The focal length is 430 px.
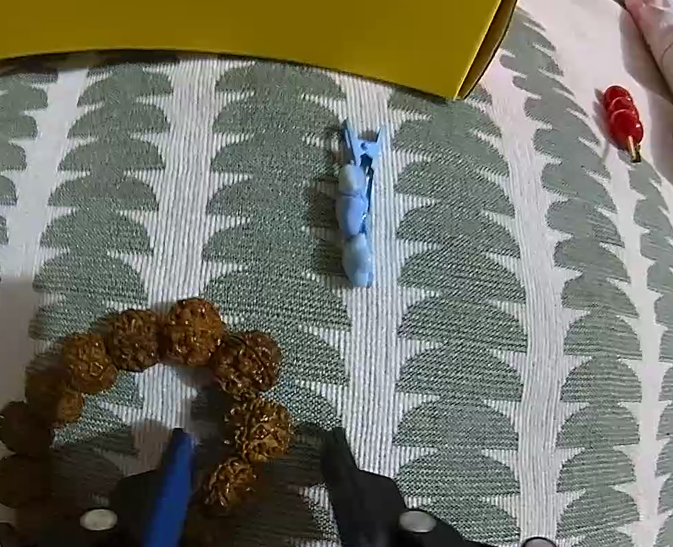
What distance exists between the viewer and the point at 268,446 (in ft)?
0.350

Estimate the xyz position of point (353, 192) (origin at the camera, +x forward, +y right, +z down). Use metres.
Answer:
(0.132, 0.006, -0.025)

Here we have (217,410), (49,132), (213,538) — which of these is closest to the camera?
(213,538)

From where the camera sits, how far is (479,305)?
0.463ft

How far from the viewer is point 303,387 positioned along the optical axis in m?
0.126

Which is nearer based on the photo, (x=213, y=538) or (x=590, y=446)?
(x=213, y=538)

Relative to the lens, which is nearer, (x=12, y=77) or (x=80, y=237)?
(x=80, y=237)

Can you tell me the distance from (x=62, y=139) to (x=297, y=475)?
0.156 metres

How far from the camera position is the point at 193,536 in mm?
98

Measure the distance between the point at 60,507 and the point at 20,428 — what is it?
30 millimetres

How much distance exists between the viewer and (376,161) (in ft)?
0.473

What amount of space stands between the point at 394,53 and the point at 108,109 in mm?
112

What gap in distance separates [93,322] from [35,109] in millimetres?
109

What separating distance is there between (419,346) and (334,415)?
35 mm

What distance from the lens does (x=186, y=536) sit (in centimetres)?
9.8

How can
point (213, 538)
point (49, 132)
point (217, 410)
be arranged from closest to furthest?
point (213, 538) → point (217, 410) → point (49, 132)

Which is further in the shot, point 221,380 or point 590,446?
point 590,446

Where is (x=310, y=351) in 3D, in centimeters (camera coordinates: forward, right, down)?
(13.0, -0.8, 2.4)

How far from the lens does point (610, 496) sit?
0.418ft

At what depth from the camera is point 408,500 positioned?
120 mm

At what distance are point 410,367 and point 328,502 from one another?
0.161ft

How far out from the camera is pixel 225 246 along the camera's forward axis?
0.136m

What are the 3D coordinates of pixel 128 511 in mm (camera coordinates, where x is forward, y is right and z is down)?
(69, -41, 48)
